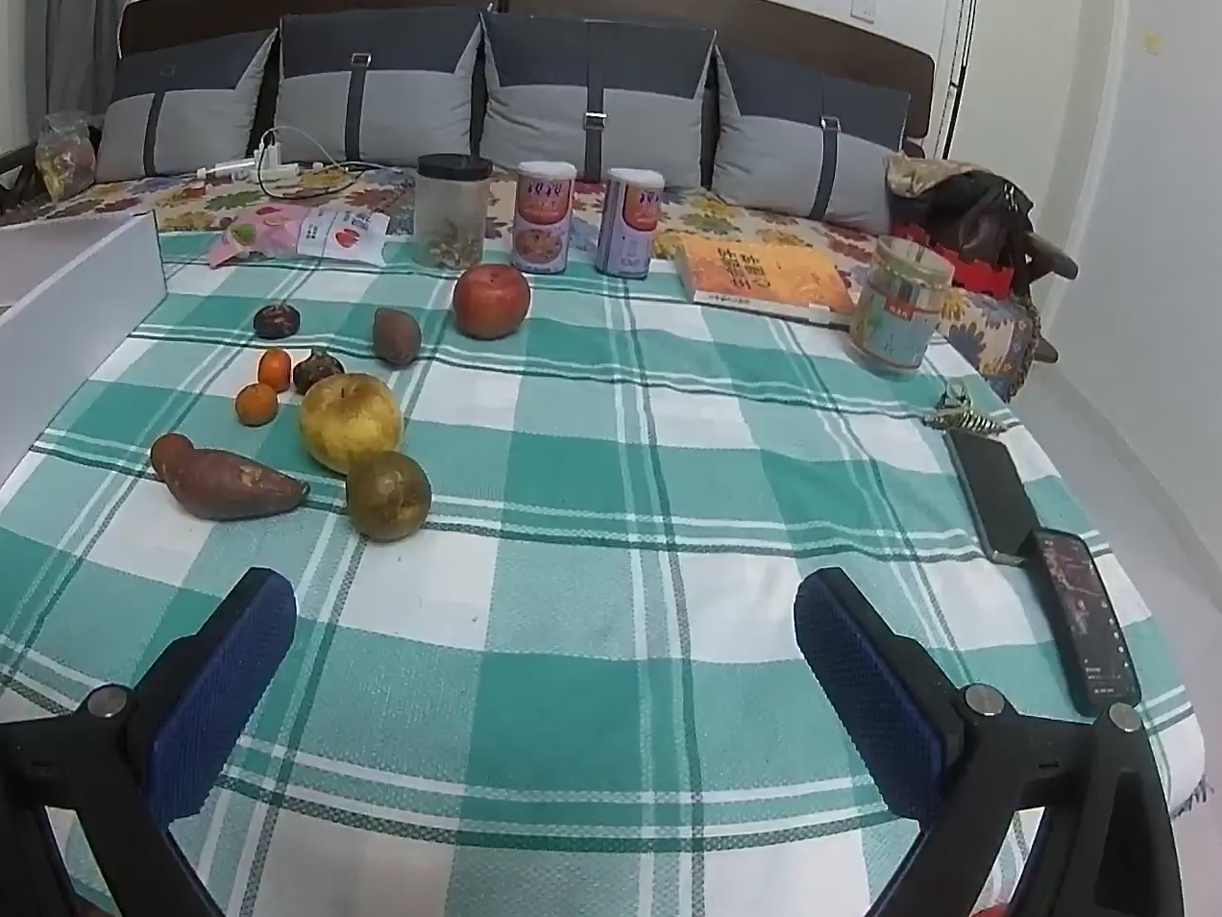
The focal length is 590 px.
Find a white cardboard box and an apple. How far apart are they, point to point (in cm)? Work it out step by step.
White cardboard box: at (60, 289), depth ≈ 35.7 cm
Apple: at (492, 298), depth ≈ 49.2 cm
Offset across the image ≈ 34.9 cm
Depth offset = 49.2 - 35.7 = 13.5 cm
Total distance = √(offset across the image² + depth offset²) = √(34.9² + 13.5²) = 37.4 cm
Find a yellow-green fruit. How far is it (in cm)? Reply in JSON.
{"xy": [348, 419], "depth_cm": 33.3}
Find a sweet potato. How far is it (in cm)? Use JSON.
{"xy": [214, 484], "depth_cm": 29.7}
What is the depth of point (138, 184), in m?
1.249
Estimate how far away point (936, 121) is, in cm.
153.0
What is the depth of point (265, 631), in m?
0.091
